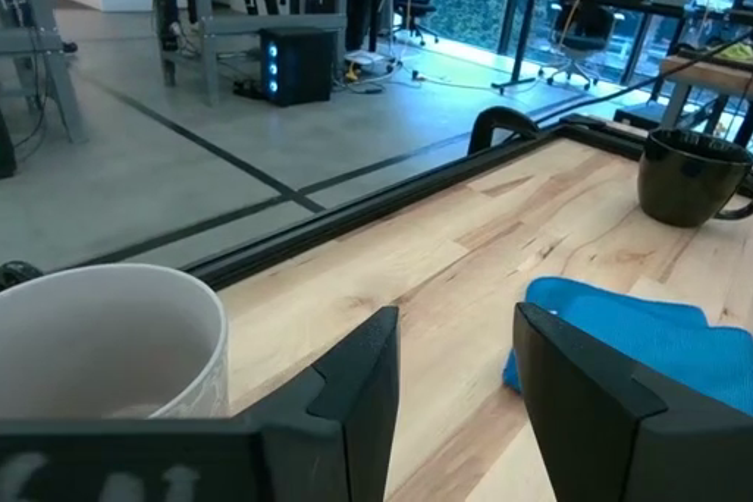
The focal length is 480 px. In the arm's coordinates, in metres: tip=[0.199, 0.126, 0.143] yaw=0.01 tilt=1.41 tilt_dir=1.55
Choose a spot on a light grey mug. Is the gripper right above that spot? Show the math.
Light grey mug: at (94, 342)
Where the gripper would land: below the image
Offset right in the image: about -0.148 m
Offset up in the image: about 0.086 m
Image right, in the arm's axes = (cos(yaw), sin(yaw)) = (cos(0.01), sin(0.01)) = (1.000, 0.010)
Image up, in the arm's axes = (-sin(yaw), cos(yaw)) = (-0.010, 1.000)
Move = offset right * image right + offset up * image up = -0.148 * (1.000, 0.010) + 0.086 * (-0.010, 1.000) = (-0.149, 0.085) m
New position = tip + move = (0.199, 0.126) + (-0.149, 0.085) = (0.050, 0.211) m
Length of the move = sqrt((-0.149)^2 + 0.085^2) = 0.172 m
Lined up (within 0.02 m)? 0.172 >= 0.02, so no
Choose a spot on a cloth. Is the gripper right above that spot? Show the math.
Cloth: at (659, 332)
Where the gripper would land: below the image
Offset right in the image: about 0.198 m
Offset up in the image: about 0.191 m
Image right, in the arm's axes = (cos(yaw), sin(yaw)) = (cos(0.01), sin(0.01)) = (1.000, 0.010)
Image up, in the arm's axes = (-sin(yaw), cos(yaw)) = (-0.010, 1.000)
Move = offset right * image right + offset up * image up = 0.198 * (1.000, 0.010) + 0.191 * (-0.010, 1.000) = (0.196, 0.193) m
New position = tip + move = (0.199, 0.126) + (0.196, 0.193) = (0.395, 0.319) m
Length of the move = sqrt(0.196^2 + 0.193^2) = 0.275 m
Lined up (within 0.02 m)? 0.275 >= 0.02, so no
